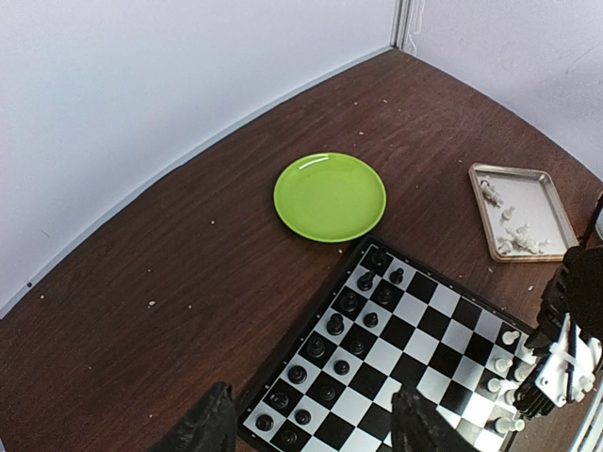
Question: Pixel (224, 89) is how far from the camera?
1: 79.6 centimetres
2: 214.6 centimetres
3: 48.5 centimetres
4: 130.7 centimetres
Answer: 3: 48.5 centimetres

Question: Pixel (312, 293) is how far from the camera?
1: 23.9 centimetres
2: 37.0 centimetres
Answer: 2: 37.0 centimetres

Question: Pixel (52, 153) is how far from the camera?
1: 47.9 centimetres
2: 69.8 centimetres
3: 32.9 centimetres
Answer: 3: 32.9 centimetres

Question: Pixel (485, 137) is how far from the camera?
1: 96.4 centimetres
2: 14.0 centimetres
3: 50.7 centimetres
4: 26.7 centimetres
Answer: 3: 50.7 centimetres

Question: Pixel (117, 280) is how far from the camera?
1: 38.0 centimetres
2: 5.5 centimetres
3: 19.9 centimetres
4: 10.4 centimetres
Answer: 1: 38.0 centimetres

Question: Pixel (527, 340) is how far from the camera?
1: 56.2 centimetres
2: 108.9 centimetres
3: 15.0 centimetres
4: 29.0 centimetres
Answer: 4: 29.0 centimetres

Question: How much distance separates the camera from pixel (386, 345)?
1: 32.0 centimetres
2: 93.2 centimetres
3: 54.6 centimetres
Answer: 1: 32.0 centimetres

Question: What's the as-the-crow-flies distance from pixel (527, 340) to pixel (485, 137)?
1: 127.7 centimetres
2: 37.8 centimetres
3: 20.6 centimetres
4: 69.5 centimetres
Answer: 2: 37.8 centimetres

